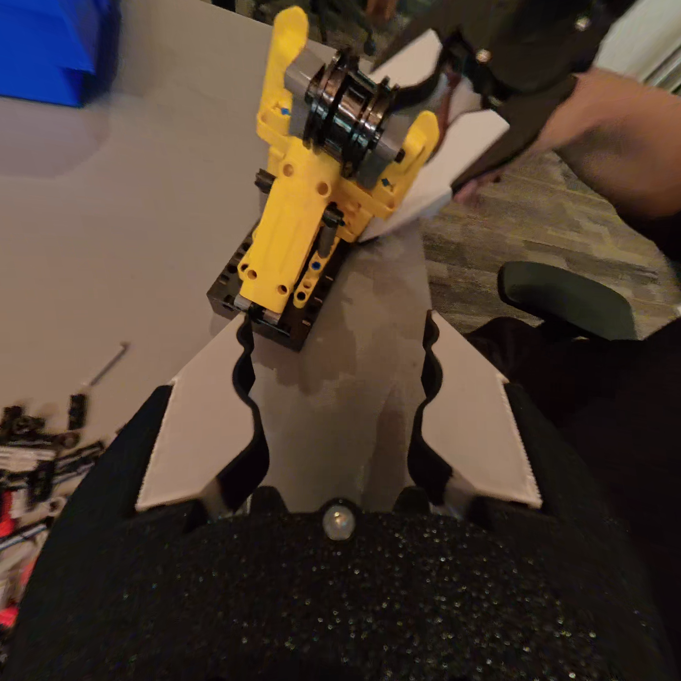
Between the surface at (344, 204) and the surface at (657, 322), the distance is 225.9 centimeters.
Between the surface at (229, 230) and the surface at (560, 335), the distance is 45.9 centimeters.
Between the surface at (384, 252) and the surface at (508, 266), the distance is 26.5 centimeters.
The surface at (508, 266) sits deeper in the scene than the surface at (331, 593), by 35.2 centimeters.
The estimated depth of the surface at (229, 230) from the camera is 19.2 centimeters.
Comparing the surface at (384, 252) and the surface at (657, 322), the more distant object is the surface at (657, 322).
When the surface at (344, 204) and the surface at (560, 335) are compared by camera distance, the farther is the surface at (560, 335).
